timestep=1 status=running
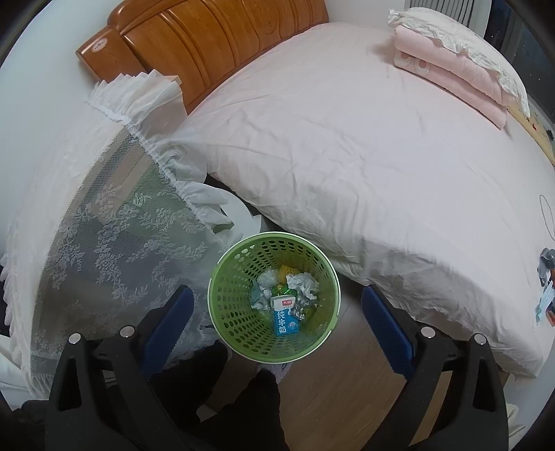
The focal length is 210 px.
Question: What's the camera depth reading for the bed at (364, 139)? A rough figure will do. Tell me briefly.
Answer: It's roughly 55 cm from the lens.

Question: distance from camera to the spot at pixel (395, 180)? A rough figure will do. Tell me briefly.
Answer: Looks like 50 cm.

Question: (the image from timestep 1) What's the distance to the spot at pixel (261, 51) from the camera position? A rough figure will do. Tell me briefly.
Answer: Close to 80 cm.

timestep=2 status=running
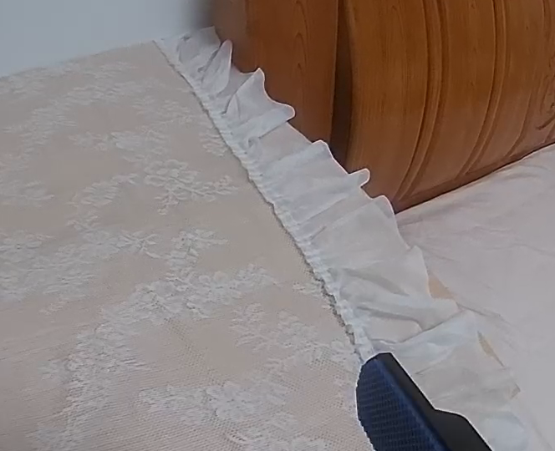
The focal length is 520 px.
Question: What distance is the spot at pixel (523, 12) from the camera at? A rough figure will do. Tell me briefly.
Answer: The depth is 81 cm.

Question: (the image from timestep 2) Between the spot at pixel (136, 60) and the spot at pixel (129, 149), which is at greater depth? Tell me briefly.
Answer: Looks like the spot at pixel (136, 60).

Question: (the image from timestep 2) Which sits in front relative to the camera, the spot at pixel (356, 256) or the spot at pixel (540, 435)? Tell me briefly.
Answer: the spot at pixel (356, 256)

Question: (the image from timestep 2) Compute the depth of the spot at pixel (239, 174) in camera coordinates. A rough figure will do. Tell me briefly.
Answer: Around 41 cm.

